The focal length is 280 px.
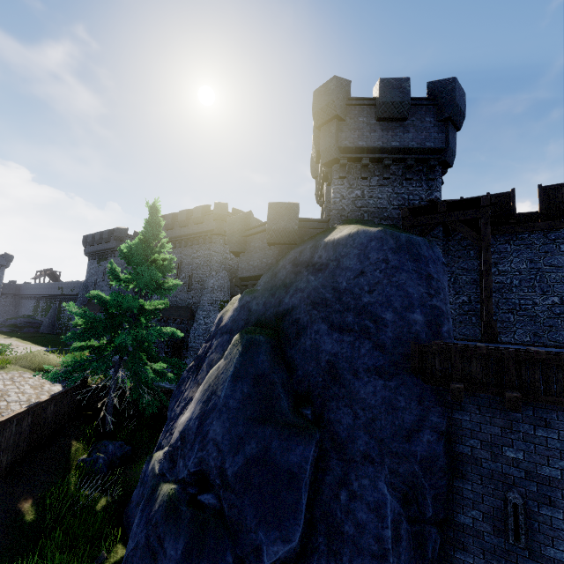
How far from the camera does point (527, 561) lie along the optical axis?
227 inches

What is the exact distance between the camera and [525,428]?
6.04 m

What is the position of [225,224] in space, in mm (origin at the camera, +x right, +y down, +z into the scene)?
(-5804, -5894, 28797)

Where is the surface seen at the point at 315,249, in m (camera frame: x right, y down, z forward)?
(1.31, -1.24, 10.88)

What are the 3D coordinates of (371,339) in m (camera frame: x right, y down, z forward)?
(2.49, 1.61, 7.85)

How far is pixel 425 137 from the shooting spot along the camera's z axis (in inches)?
500

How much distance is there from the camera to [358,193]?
13.1 metres

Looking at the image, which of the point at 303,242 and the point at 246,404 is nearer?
the point at 246,404

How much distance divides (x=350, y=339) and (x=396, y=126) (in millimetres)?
10509

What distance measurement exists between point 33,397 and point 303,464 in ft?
42.6

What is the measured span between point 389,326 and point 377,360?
1048mm

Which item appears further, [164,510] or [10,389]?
[10,389]

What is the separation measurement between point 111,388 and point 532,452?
1445 centimetres

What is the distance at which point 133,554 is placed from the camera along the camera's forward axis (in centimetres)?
668

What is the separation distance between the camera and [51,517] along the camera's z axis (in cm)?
789

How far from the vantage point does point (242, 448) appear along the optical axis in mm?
6793

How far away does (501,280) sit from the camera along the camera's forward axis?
1220cm

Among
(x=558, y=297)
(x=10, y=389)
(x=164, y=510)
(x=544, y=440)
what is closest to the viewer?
(x=544, y=440)

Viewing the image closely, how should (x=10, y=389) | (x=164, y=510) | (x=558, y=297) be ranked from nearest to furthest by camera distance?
1. (x=164, y=510)
2. (x=558, y=297)
3. (x=10, y=389)

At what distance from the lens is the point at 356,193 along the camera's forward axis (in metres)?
13.1

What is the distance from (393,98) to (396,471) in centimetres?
1405

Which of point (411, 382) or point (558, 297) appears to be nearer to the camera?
point (411, 382)

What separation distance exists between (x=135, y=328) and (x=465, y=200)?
13844mm
